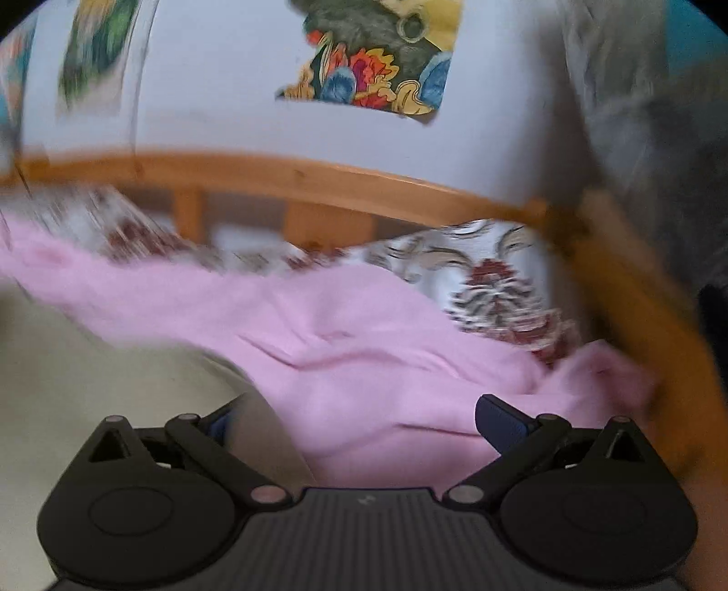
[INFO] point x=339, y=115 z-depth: 43 centimeters
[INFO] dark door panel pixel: not found
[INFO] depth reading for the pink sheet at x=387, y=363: 22 centimeters
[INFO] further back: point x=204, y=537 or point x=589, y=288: point x=589, y=288
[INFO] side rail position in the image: x=645, y=309
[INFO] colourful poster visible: yes
